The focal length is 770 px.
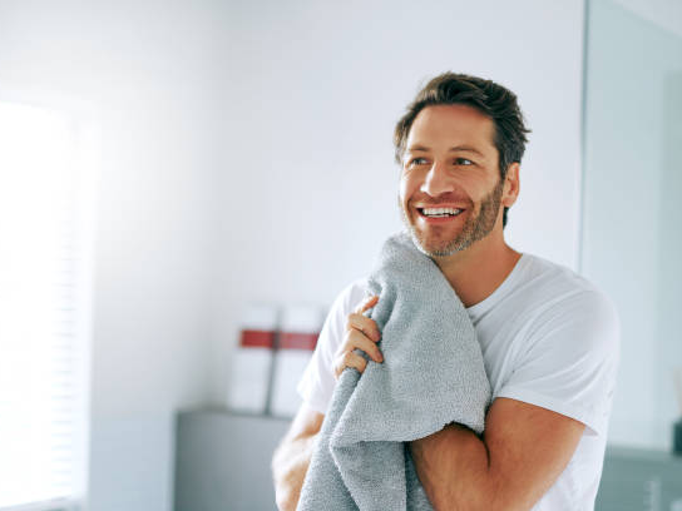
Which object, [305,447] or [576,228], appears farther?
[576,228]

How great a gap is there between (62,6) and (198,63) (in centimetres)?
60

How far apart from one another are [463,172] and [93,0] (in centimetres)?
164

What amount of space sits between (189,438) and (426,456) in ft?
5.82

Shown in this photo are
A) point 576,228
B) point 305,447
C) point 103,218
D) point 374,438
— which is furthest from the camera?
point 103,218

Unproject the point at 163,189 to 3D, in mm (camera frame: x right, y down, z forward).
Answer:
(-618, -229, 2671)

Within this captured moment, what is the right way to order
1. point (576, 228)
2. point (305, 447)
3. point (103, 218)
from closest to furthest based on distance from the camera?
point (305, 447)
point (576, 228)
point (103, 218)

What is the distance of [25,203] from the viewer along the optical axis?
2.26 meters

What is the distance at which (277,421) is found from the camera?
2.51 meters

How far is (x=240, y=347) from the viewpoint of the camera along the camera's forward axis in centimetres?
269

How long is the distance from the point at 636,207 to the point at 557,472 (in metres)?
1.04

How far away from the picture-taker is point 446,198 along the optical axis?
3.95ft

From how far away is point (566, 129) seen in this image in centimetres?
209

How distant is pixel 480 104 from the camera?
1209 mm

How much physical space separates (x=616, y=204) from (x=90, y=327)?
1.58m

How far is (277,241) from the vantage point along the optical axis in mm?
2744

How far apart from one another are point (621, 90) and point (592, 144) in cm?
15

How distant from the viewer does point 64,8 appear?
2.27 m

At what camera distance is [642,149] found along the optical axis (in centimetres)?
189

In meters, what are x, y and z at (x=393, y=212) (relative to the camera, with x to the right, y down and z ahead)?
(0.17, -0.14, 2.46)

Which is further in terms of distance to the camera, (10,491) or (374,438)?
(10,491)

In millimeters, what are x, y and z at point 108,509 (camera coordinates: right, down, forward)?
(-746, 815, 2457)
